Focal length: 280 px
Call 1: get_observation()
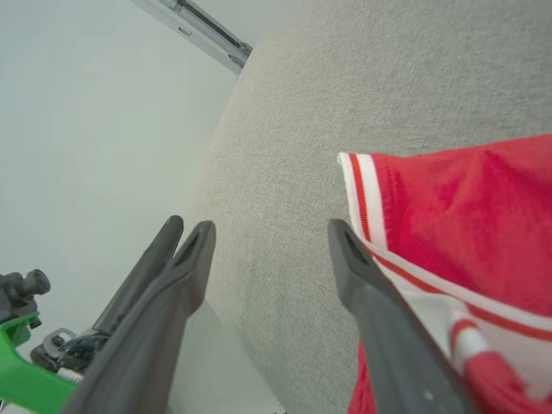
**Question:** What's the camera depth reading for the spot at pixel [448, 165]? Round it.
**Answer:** 13 cm or so.

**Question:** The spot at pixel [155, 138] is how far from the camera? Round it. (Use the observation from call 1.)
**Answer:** Around 84 cm.

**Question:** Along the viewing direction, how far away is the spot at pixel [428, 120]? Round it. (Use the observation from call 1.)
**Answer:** 17 cm from the camera.

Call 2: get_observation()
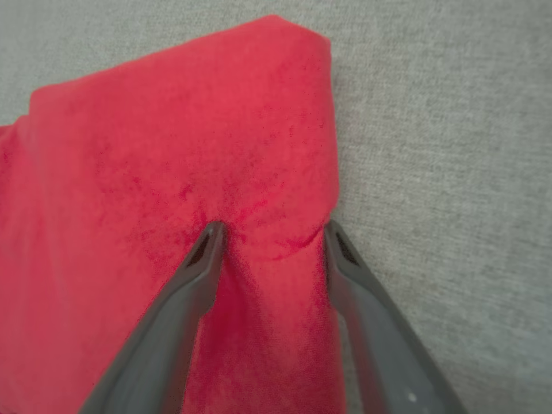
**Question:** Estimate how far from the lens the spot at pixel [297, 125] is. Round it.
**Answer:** Looks like 10 cm.

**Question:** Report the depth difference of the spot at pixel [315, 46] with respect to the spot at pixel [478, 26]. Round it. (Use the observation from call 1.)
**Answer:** About 15 cm further away.

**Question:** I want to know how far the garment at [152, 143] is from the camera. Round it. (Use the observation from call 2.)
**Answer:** About 10 cm from the camera.

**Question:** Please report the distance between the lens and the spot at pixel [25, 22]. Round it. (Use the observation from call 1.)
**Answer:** The spot at pixel [25, 22] sits about 62 cm away.

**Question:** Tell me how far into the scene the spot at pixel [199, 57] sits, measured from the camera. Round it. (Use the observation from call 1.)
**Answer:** The spot at pixel [199, 57] sits about 92 cm away.

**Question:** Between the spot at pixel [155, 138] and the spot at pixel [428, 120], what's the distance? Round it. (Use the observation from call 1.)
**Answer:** Roughly 82 cm in a straight line.

